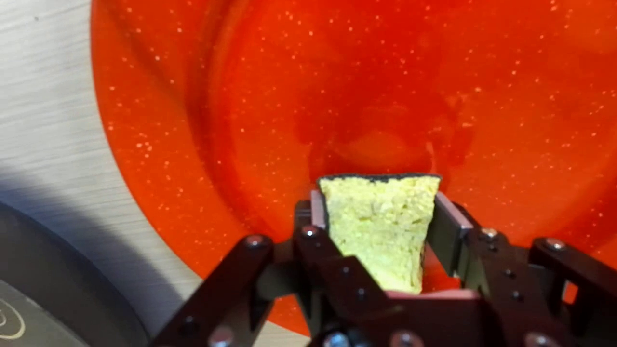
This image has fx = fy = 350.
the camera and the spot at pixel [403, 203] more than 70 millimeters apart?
yes
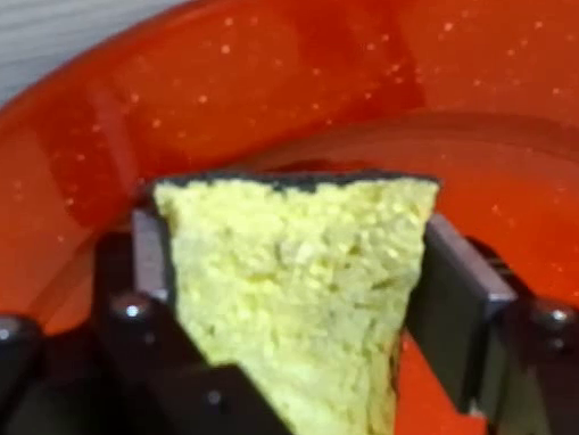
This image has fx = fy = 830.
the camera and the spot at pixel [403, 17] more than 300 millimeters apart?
no
